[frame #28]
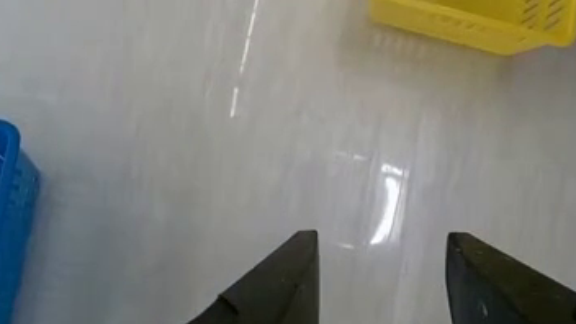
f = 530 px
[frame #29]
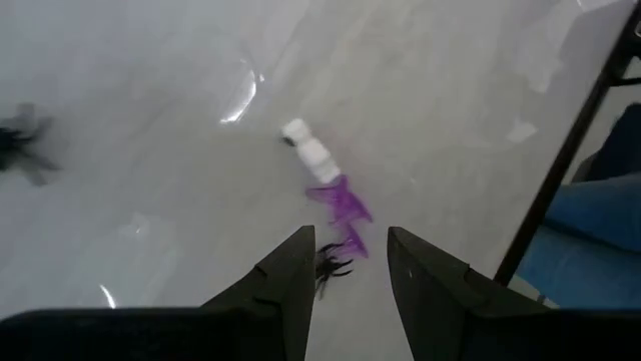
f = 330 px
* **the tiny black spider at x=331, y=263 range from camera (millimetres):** 186
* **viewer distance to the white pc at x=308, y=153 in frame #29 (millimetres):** 158
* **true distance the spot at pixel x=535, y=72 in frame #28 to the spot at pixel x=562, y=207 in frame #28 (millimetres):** 82
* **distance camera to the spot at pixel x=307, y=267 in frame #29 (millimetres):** 81
